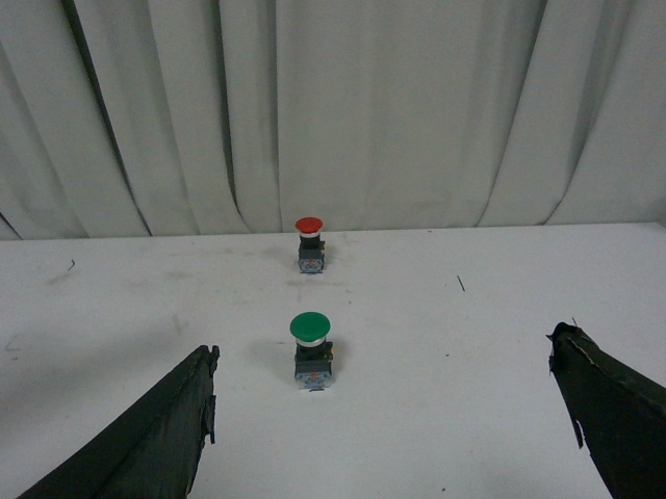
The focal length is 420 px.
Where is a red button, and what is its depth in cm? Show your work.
Location: (308, 226)
Endpoints: (296, 225), (322, 225)
Apparent size = 322 - 296 = 26 px
Physical size ~ 3.7 cm
Depth = focal length * physical size / apparent size = 420 * 3.7 / 26 = 59.8 cm
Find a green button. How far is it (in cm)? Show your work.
Location: (310, 326)
Endpoints: (290, 327), (329, 327)
Apparent size = 329 - 290 = 39 px
Physical size ~ 3.6 cm
Depth = focal length * physical size / apparent size = 420 * 3.6 / 39 = 38.8 cm
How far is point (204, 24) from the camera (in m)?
0.516
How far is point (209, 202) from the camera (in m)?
0.671
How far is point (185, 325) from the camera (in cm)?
51.5
